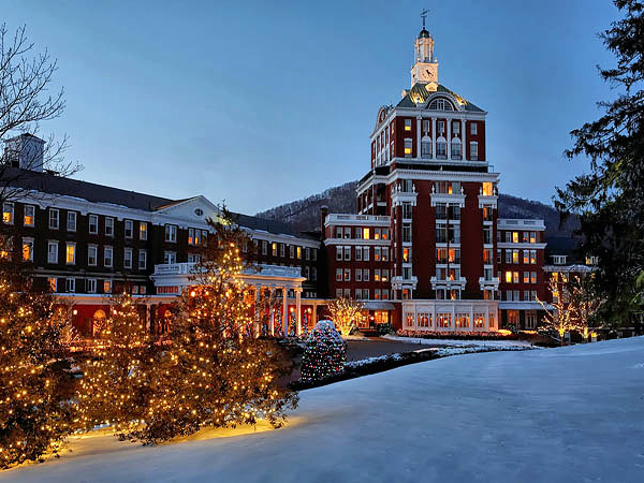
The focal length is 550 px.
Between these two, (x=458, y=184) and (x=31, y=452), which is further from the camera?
(x=458, y=184)

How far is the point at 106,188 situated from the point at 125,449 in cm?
4642

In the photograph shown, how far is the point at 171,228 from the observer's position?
55.3 metres

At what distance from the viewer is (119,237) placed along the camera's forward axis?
50499 mm

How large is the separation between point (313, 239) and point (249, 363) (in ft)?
205

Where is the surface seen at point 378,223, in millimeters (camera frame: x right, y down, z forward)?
(7312, -2300, 71935)

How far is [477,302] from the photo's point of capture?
6655 centimetres

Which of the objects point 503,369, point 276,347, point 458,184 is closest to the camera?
point 276,347

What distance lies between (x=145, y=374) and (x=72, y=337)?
93.9ft

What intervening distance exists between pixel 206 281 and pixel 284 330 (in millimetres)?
40704

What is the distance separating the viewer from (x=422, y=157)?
70017 mm

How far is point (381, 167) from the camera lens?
72191 millimetres

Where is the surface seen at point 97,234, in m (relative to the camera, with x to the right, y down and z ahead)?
(-19.91, -0.62, 48.70)

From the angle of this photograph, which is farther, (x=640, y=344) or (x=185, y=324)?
(x=640, y=344)

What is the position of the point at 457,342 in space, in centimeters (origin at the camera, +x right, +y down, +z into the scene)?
(1254, 937, 5133)

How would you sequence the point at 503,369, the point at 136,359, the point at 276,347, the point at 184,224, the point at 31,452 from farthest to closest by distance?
the point at 184,224, the point at 503,369, the point at 136,359, the point at 276,347, the point at 31,452

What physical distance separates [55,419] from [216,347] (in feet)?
13.3

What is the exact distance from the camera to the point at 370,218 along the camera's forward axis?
2834 inches

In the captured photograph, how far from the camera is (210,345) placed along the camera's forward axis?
512 inches

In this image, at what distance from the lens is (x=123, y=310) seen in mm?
17793

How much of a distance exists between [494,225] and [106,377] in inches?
2412

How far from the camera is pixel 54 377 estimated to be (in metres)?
13.0

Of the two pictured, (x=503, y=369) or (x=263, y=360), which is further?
(x=503, y=369)
